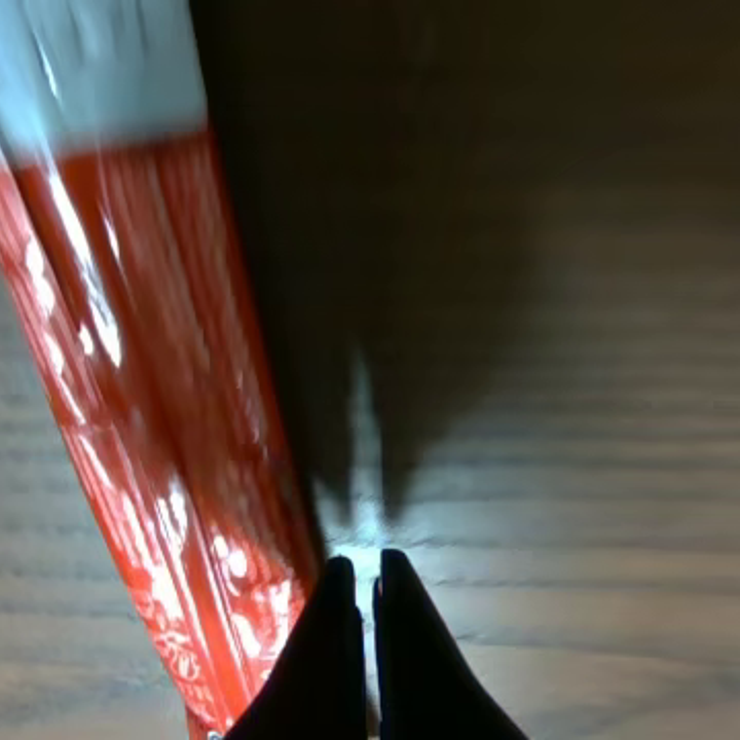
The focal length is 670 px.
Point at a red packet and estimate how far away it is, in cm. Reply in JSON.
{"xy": [72, 70], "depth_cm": 7.1}
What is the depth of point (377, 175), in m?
0.084
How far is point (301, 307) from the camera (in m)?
0.091
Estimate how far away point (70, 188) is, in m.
0.076
